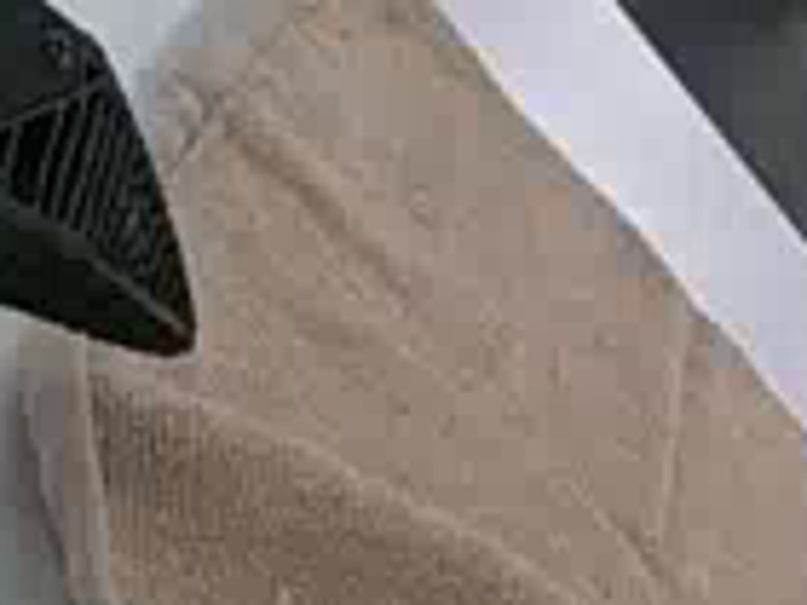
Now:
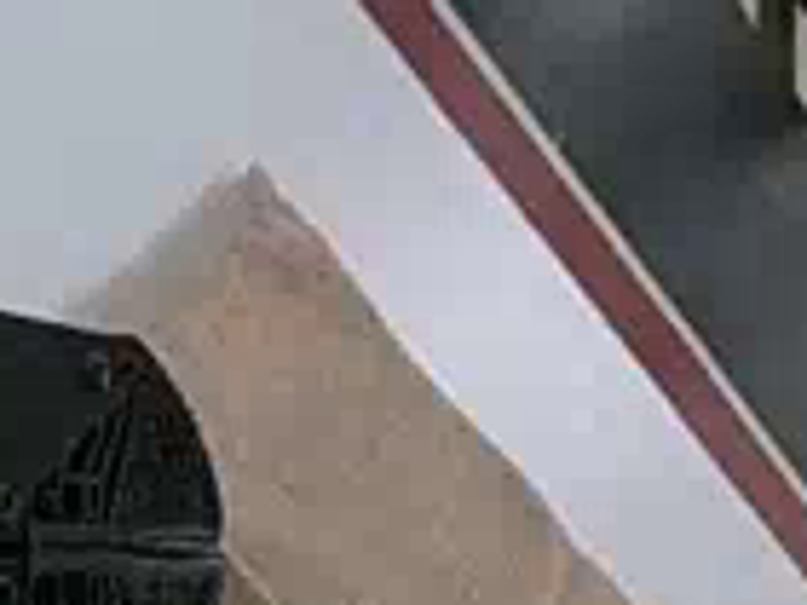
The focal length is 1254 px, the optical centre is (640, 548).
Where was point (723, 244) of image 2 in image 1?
[754, 105]
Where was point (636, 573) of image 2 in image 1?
[741, 340]
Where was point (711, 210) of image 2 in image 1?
[740, 69]
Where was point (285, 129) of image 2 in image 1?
out of view
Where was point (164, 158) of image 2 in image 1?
out of view
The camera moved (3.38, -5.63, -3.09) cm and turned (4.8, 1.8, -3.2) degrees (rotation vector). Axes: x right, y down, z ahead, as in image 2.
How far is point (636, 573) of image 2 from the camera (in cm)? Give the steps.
Match in image 1: (741, 340)
Lens distortion: small
Without the rotation = (741, 340) rotated by (-4.8, -1.8, 3.2) degrees = (709, 452)
Disparity in y = 452 - 573 = -121 px
Pixels from centre = 452 - 548 = -96 px
Depth = (focal length * move down - pixels from centre * move ahead) / disparity = (1254 * (-5.63) - (-96) * (-3.09)) / (-121) = (-7060.02 - 296.64) / (-121) = -7356.66 / (-121) = 60.8 cm
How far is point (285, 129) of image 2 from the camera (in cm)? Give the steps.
Match in image 1: out of view, so can't triangulate
Depth ~ 50.8 cm
